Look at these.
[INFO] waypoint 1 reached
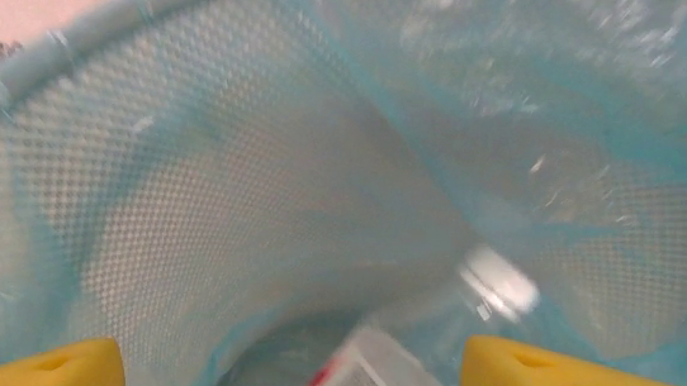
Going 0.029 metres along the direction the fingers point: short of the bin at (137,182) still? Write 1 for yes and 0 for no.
1

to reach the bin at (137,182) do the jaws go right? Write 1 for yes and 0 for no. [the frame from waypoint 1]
0

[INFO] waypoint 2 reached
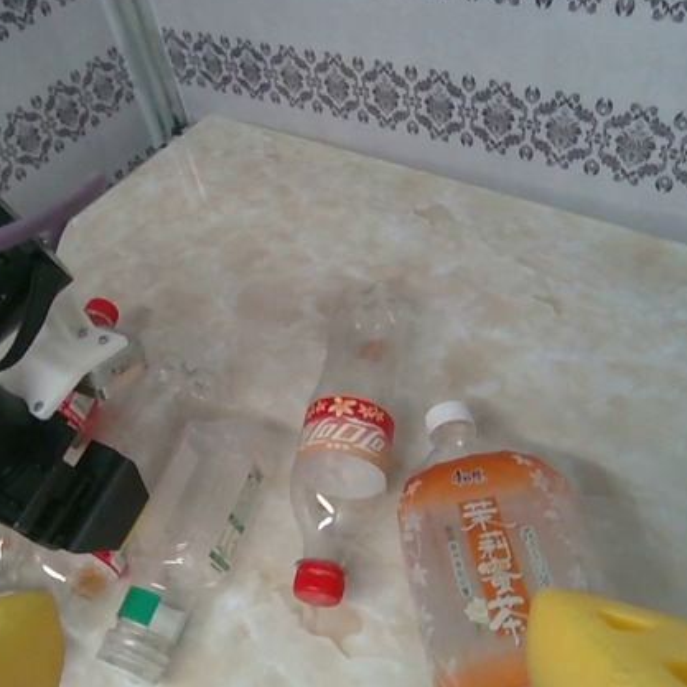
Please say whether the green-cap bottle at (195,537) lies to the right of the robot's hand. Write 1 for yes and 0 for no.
0

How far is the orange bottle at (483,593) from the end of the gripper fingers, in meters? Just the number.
0.254

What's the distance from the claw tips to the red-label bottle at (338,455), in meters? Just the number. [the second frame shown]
0.322

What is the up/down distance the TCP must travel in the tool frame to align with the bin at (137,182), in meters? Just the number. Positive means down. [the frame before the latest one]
-0.008

